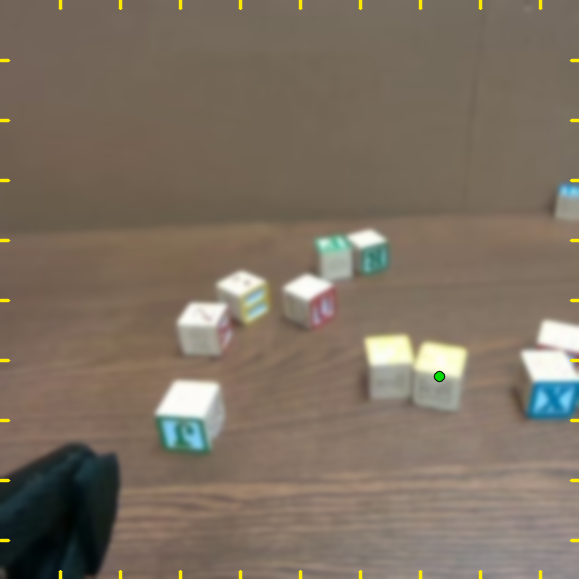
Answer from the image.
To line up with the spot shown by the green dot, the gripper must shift right.
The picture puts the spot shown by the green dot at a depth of 33.0 cm.
